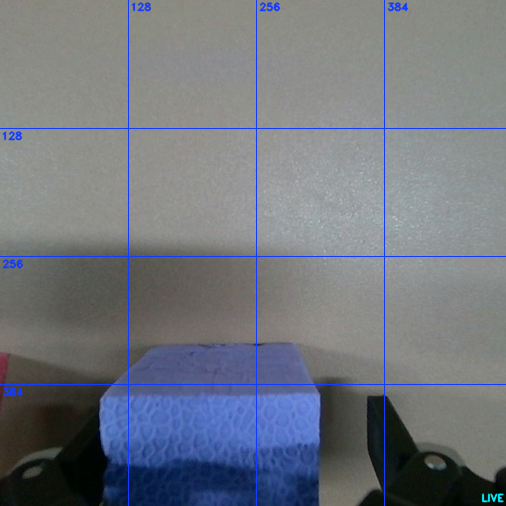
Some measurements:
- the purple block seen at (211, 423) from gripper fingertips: 55 millimetres
